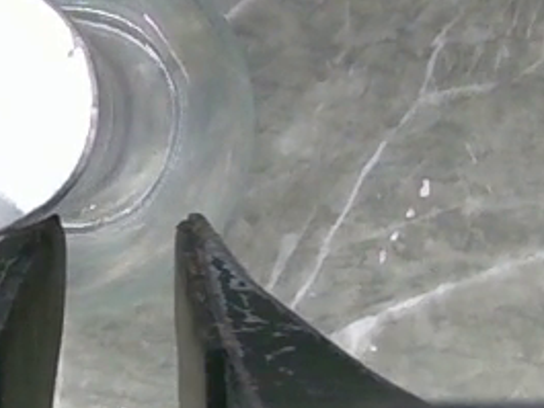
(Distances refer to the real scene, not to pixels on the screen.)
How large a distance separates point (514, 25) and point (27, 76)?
281mm

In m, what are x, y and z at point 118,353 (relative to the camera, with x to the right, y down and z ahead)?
(-0.059, 0.057, 0.341)

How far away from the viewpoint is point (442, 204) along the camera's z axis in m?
0.353

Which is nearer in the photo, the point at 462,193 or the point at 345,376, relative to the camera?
the point at 345,376

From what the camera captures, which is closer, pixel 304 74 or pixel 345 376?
pixel 345 376

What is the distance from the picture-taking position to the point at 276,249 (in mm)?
346

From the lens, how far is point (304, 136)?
344mm

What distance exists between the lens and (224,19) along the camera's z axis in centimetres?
33.5

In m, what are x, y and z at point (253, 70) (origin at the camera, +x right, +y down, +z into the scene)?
(-0.008, -0.051, 0.339)

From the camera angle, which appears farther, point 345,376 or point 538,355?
point 538,355

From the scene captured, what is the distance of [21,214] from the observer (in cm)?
10.6

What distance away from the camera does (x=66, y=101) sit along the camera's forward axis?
0.344 ft

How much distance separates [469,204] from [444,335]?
0.051m

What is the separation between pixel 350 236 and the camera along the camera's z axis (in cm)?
34.9

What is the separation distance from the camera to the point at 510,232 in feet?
1.172

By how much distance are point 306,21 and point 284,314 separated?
254 millimetres

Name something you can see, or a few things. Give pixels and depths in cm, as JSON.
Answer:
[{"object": "silver cap", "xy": [9, 113], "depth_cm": 10.4}]

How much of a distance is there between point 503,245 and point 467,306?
28 mm
